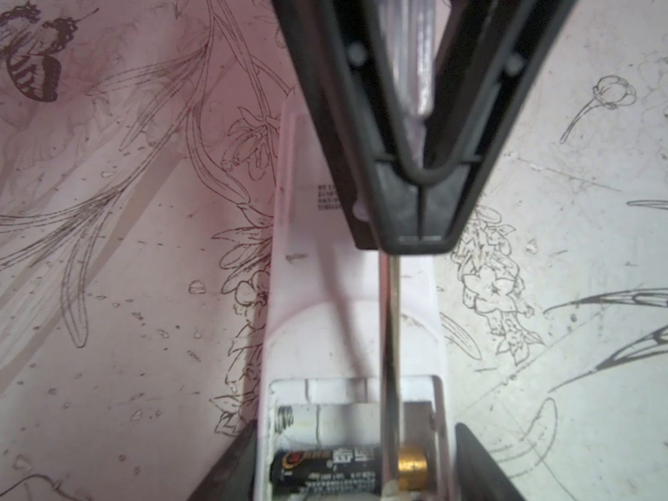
Prompt: If the items were listed from top to bottom as they appear in the image, would the remote near (343, 330) come after the battery near (328, 468)? Return JSON.
Response: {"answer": "no"}

Prompt: Scanning the photo from top to bottom, do you reach the remote near (343, 330) before the battery near (328, 468)? Return JSON.
Response: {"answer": "yes"}

